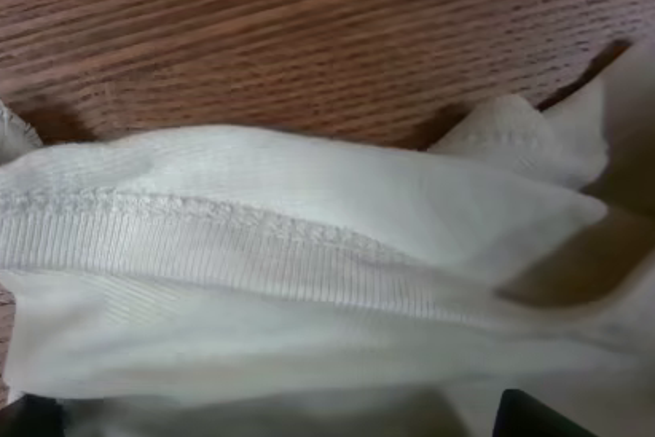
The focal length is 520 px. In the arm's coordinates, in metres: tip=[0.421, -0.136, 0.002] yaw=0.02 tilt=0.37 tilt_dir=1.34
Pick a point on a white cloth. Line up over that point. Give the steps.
White cloth: at (298, 292)
Going straight down, the gripper lands at: (275, 399)
Offset right in the image ~ 0.003 m
Offset up in the image ~ 0.023 m
Image right, in the arm's axes = (cos(yaw), sin(yaw)) = (cos(0.02), sin(0.02)) = (1.000, 0.020)
Image up, in the arm's axes = (-sin(yaw), cos(yaw)) = (-0.020, 1.000)
Move = offset right * image right + offset up * image up = 0.003 * (1.000, 0.020) + 0.023 * (-0.020, 1.000) = (0.003, 0.023) m
Target = tip + move = (0.421, -0.136) + (0.003, 0.023) = (0.424, -0.113) m
Length of the move = sqrt(0.003**2 + 0.023**2) = 0.023 m
Already lined up (within 0.02 m)? 0.023 >= 0.02, so no
